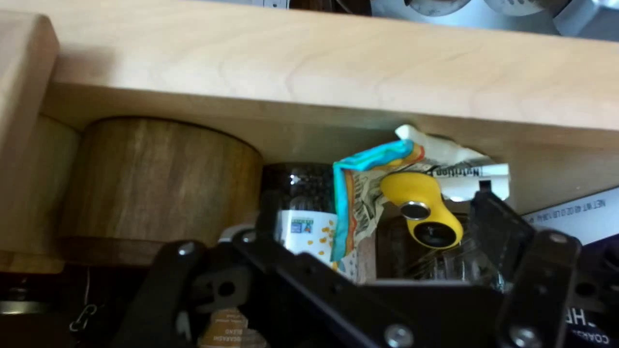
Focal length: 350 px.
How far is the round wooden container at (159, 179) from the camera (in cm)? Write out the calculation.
Real size ≈ 6.0 cm
Edge pixels: (151, 259), (171, 120)
Size in the image = √((171 - 151)² + (259 - 120)²) = 140 px
Depth = focal length × real size / size in the image = 350 × 6.0 / 140 = 15.0 cm
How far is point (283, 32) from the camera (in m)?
0.137
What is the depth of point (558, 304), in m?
0.079
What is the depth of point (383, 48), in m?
0.138
